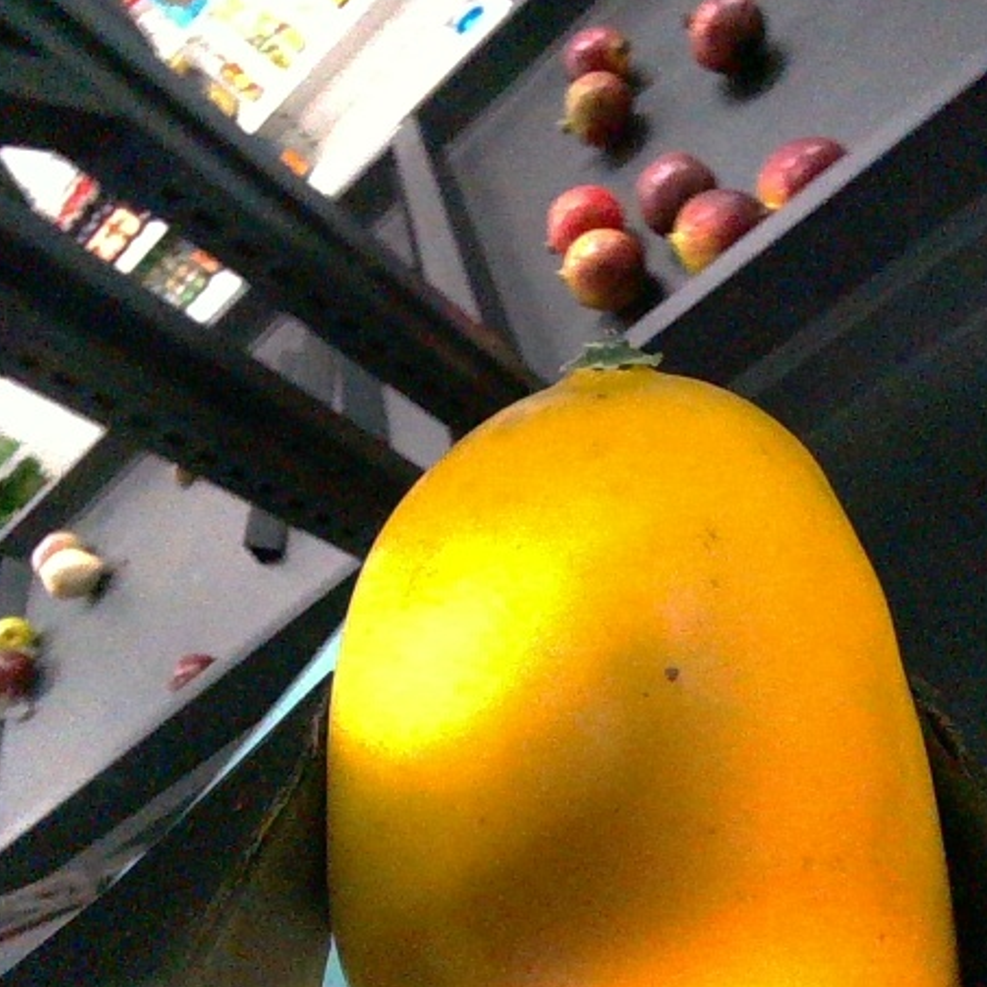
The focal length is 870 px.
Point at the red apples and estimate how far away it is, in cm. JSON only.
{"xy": [667, 188], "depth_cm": 79.3}
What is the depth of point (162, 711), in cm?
91.9
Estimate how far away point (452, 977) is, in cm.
7.1
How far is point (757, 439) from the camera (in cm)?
8.5
